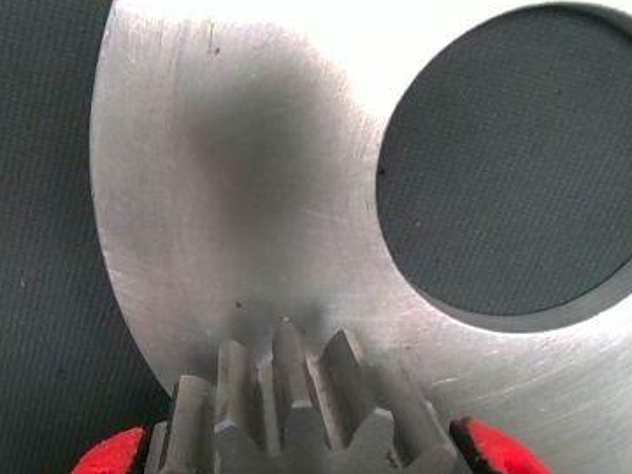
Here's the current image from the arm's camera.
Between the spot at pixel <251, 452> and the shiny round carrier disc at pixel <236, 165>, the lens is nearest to the spot at pixel <251, 452>.
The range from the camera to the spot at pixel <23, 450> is 11.6 centimetres.
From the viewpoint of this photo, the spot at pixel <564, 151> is 11.1 centimetres away.
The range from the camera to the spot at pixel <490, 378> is 11.4 centimetres.
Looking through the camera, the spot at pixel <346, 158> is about 10.2 centimetres away.
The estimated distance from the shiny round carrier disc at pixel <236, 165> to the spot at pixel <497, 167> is 4.2 centimetres.
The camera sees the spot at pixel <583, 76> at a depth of 10.8 centimetres.
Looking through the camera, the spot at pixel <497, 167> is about 11.1 centimetres away.
